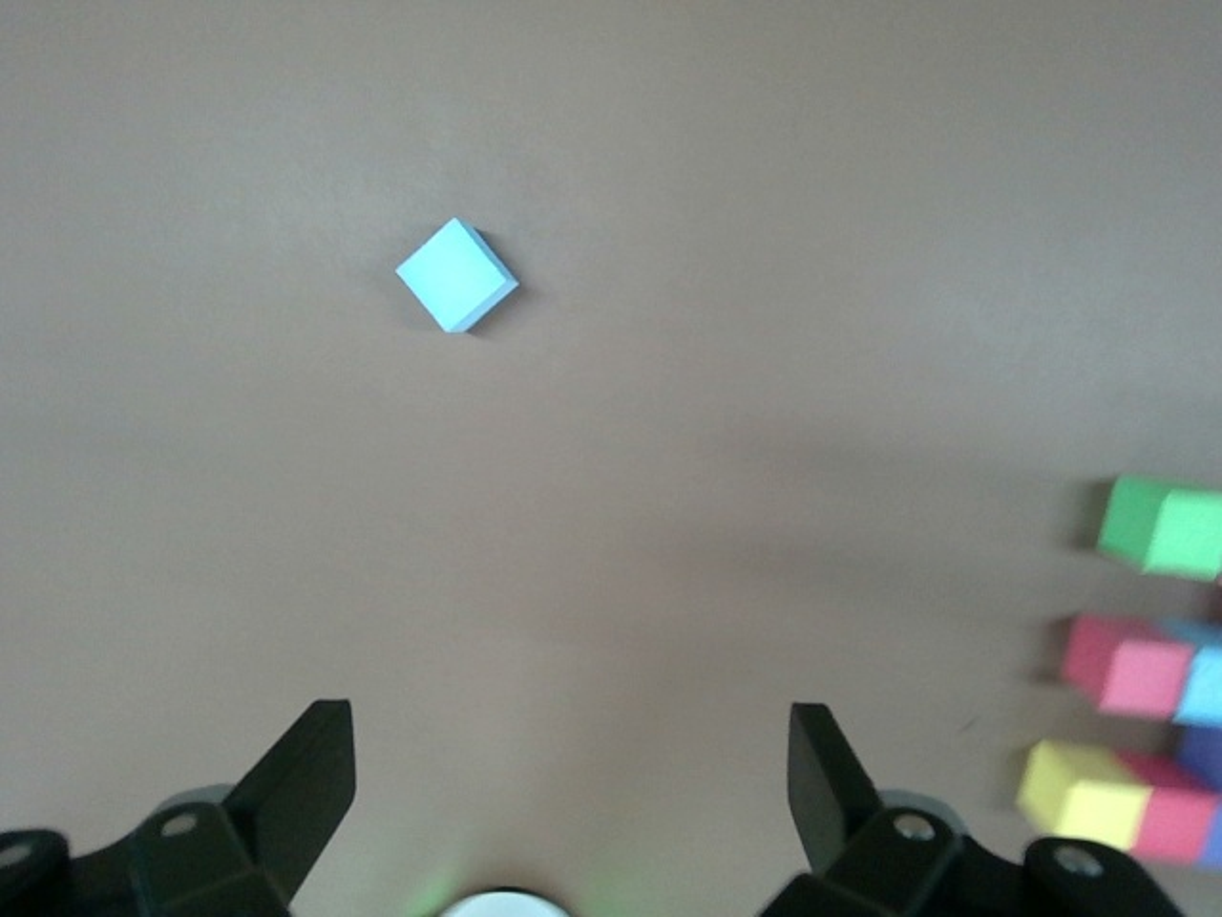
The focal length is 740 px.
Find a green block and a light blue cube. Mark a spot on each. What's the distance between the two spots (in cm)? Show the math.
Green block: at (1159, 524), depth ≈ 56.5 cm
Light blue cube: at (455, 276), depth ≈ 54.8 cm
Offset across the image ≈ 56.9 cm
Depth offset = 56.5 - 54.8 = 1.7 cm
Distance = sqrt(offset across the image^2 + depth offset^2) = sqrt(56.9^2 + 1.7^2) = 56.9 cm
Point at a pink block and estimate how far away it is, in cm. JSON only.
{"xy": [1121, 660], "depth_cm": 59.5}
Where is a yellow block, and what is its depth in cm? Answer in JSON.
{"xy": [1079, 793], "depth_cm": 61.9}
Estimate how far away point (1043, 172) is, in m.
0.578
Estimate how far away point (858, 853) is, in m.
0.102
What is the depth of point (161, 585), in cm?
66.7
